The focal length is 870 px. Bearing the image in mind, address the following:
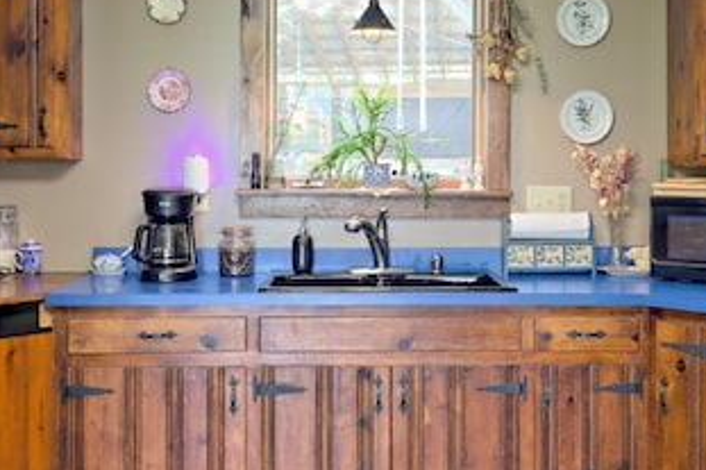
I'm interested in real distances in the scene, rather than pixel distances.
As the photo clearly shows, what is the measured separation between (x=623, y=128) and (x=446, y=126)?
725 millimetres

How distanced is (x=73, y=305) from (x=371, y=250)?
1.16 meters

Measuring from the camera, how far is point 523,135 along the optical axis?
351 cm

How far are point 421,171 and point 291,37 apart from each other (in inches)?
30.6

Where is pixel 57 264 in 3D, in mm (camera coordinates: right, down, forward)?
(-1193, 113, 3558)

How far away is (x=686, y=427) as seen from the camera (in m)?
2.92

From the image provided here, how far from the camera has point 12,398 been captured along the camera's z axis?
289 cm

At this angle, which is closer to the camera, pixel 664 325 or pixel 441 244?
pixel 664 325

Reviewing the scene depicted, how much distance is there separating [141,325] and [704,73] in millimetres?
2240

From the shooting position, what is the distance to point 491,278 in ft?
11.0

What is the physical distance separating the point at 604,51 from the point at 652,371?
4.29 ft

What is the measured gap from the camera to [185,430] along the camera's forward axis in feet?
9.88

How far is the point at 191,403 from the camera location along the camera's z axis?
118 inches

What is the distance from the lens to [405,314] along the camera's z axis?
297cm

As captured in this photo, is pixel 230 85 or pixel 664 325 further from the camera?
pixel 230 85

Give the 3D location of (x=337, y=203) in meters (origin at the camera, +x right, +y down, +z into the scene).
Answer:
(-0.06, -0.13, 3.51)

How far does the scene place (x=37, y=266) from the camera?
3464mm

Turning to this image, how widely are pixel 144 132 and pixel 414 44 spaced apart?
1162 millimetres

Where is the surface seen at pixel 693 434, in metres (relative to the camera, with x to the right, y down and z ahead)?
(1.13, 0.66, 2.91)

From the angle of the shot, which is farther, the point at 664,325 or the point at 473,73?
the point at 473,73

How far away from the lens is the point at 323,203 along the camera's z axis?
3511 millimetres
